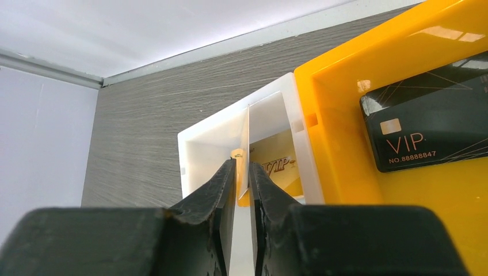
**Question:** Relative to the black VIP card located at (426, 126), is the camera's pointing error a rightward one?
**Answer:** No.

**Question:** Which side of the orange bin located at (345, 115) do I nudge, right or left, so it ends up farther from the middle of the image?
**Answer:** Left.

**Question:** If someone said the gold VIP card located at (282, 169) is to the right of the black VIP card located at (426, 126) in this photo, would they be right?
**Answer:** No.

